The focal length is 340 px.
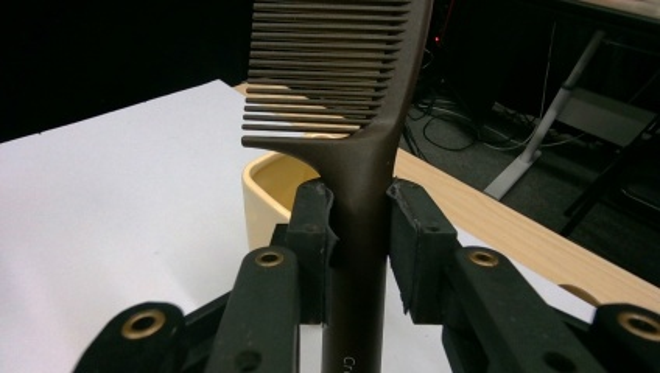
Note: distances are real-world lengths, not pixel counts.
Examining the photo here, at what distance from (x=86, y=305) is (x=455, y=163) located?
4.868ft

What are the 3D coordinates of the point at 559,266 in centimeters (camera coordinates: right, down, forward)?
(23.6, 8.3, 34.4)

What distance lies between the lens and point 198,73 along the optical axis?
998mm

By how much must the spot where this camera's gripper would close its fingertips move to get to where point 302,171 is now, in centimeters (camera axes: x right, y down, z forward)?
(-3.0, -1.8, 15.3)

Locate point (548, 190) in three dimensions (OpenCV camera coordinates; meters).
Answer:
(0.930, 0.019, 1.426)

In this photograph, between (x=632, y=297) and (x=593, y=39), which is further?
(x=593, y=39)

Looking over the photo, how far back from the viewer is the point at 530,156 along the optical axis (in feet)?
4.853

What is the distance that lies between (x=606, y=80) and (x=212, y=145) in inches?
63.63

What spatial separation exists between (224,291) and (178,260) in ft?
0.174

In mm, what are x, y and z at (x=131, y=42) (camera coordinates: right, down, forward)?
(-484, -351, 822)

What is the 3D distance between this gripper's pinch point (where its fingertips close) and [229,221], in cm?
23.9

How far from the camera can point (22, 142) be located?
0.383 metres

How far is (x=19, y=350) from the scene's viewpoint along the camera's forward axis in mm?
227

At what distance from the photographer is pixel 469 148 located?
1.615 metres

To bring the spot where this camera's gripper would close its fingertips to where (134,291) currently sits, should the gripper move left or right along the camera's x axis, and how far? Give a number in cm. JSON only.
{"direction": "left", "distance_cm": 16.2}

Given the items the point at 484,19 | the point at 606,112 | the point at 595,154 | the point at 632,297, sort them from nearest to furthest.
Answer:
1. the point at 632,297
2. the point at 606,112
3. the point at 484,19
4. the point at 595,154

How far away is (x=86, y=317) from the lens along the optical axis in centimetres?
24.6

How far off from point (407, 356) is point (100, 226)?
11.29 inches

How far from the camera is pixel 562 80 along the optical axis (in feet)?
4.814

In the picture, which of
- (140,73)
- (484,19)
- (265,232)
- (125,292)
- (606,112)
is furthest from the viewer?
(484,19)

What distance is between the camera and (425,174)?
0.435 metres

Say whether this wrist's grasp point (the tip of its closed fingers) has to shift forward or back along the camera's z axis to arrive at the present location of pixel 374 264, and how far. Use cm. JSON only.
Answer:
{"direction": "back", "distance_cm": 2.1}

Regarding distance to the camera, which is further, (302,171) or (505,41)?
(505,41)

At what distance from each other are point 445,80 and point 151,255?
75.27 inches

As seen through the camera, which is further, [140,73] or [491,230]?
[140,73]

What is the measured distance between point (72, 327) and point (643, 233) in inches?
67.96

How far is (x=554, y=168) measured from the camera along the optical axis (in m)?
1.541
